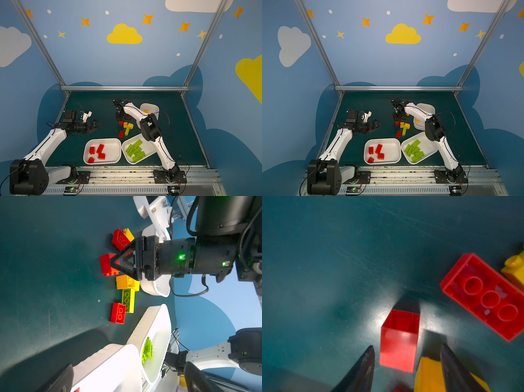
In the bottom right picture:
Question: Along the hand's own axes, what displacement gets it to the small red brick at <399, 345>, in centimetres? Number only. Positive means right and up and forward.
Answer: (-0.4, 0.5, 0.1)

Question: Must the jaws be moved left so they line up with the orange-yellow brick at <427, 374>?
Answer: Nope

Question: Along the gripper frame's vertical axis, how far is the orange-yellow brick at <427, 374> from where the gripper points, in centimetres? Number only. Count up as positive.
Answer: -3.1

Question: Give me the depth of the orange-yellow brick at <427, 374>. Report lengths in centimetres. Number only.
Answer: 10.7

